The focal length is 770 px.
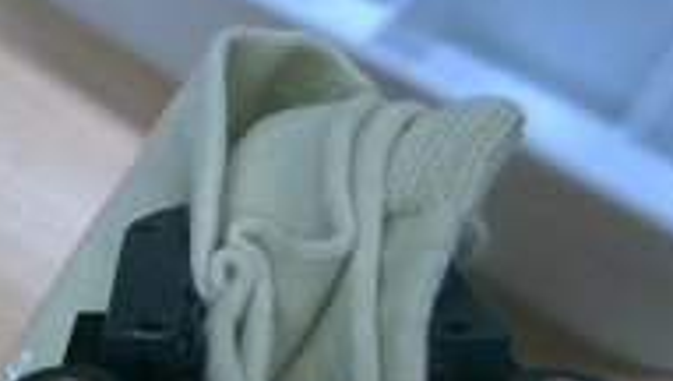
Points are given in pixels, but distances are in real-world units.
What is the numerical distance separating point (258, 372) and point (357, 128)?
31 millimetres

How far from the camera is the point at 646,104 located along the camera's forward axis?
0.786 ft

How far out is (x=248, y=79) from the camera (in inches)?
4.14

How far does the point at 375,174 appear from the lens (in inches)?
3.46

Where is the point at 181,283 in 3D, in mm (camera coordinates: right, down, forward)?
(-17, 10, 81)

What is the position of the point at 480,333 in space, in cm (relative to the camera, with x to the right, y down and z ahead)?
(1.4, 1.4, 7.9)

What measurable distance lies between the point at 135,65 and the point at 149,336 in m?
0.20

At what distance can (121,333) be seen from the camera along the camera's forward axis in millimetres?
72

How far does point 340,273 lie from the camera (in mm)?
84

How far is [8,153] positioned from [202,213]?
176 millimetres

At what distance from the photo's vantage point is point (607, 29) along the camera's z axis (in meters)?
0.23

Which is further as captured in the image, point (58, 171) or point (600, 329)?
point (58, 171)

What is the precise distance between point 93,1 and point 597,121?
0.16 meters

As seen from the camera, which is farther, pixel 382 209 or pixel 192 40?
pixel 192 40

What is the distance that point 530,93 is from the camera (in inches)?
10.02

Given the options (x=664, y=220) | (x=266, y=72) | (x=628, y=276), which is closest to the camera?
(x=266, y=72)

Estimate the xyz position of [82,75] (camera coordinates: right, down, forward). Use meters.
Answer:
(-0.086, -0.039, 0.253)

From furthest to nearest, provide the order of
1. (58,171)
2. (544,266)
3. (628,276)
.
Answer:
(58,171)
(544,266)
(628,276)

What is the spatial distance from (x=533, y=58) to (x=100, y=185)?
0.14 metres

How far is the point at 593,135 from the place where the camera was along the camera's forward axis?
25.1 centimetres

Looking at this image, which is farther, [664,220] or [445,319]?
[664,220]

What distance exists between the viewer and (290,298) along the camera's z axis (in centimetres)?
8.3

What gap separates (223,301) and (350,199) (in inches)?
0.71
